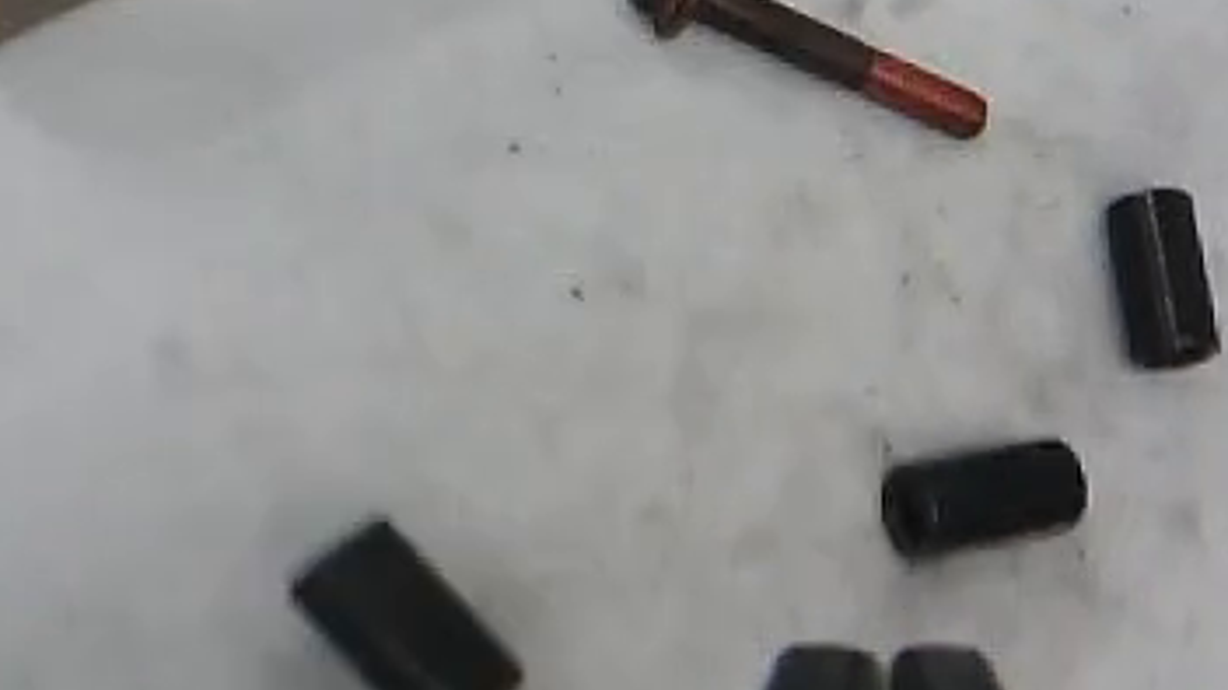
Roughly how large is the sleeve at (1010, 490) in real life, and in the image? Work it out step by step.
Real size ≈ 3.8 cm
Opposite edges: (882, 517), (1084, 475)
Size in the image = √((1084 - 882)² + (517 - 475)²) = 206 px
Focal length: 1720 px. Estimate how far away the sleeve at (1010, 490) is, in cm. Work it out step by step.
Depth = focal length · real size / size in the image = 1720 · 3.8 / 206 = 31.7 cm
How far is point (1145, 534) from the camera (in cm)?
33.2
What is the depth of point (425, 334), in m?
0.28
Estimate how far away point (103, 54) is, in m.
0.27
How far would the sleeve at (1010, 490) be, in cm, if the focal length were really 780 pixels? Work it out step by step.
Depth = focal length · real size / size in the image = 780 · 3.8 / 206 = 14.4 cm
